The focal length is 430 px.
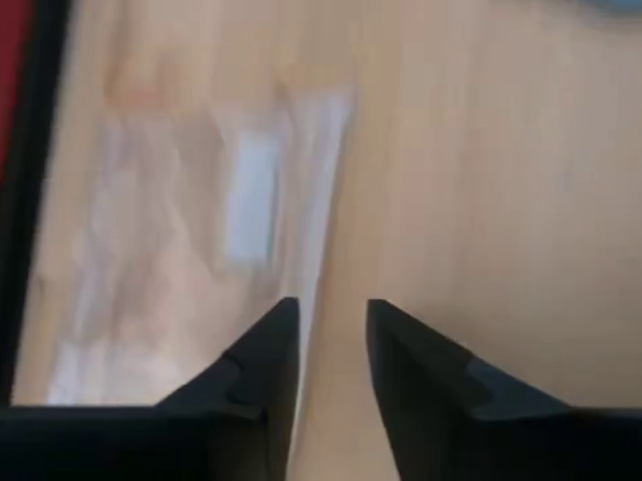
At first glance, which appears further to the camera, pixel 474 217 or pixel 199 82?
pixel 199 82

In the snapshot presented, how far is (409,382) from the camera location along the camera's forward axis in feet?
0.26

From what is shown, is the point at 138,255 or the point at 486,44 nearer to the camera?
the point at 486,44

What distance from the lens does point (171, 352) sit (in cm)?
16.7

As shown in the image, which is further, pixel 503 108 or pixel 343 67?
pixel 343 67

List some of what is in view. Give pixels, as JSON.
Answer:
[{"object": "small clear plastic bag", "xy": [257, 201]}]

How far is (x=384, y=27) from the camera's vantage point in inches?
5.21

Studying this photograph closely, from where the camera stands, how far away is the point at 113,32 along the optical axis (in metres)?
0.23

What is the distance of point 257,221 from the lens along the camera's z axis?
15.1 cm

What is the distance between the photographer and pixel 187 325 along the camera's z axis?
0.16m

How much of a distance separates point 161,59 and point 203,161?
0.215 feet

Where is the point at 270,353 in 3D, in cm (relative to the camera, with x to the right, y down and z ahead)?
(-0.9, 1.9, 7.3)

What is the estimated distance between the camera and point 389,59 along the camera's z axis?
0.13 meters

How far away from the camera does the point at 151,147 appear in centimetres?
19.3

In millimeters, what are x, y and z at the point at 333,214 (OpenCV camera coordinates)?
(4, -8, 134)

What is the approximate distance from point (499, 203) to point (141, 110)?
0.17m

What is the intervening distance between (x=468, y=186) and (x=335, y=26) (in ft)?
0.24
